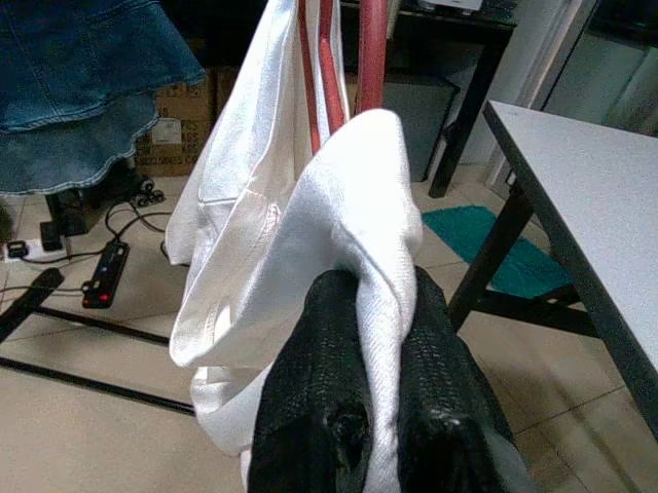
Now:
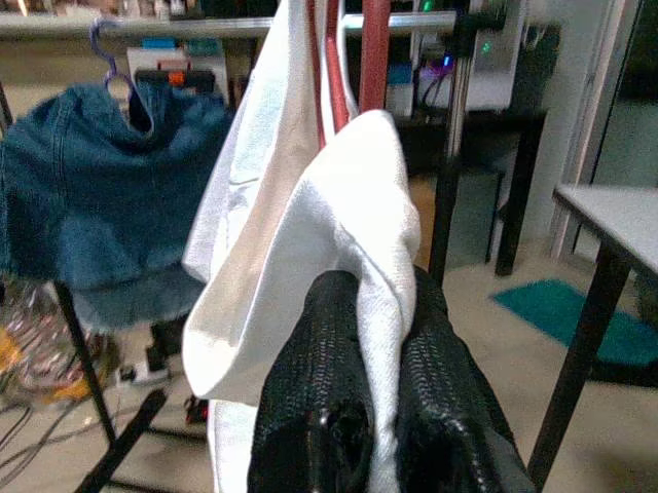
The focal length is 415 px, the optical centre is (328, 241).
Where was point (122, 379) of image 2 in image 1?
[11, 254]
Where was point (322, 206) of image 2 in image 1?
moved
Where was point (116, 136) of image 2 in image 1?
out of view
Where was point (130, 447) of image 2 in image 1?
[15, 326]
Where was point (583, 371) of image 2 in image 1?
[469, 299]
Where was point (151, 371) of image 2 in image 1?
[47, 250]
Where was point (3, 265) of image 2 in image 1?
out of view
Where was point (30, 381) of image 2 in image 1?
out of view
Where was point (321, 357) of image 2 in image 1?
on the gripper
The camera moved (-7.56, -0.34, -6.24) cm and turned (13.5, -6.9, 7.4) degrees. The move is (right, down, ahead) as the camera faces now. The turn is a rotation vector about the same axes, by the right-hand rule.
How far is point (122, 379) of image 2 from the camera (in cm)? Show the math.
Match in image 1: (11, 254)
Lens distortion: small
With the camera's turn undone = (11, 254) rotated by (-13.5, 6.9, -7.4) degrees = (82, 386)
Shift in x = 82 - 122 = -40 px
Pixels from centre = 82 - 328 = -246 px
Depth = (focal length × move right - pixels from centre × move ahead) / shift = (415 × (-7.56) - (-246) × (-6.24)) / (-40) = (-3137.4 - 1535.04) / (-40) = -4672.44 / (-40) = 116.8 cm
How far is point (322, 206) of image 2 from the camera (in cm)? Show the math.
Match in image 1: it moved, so can't triangulate
Depth by eye ≈ 8.7 cm
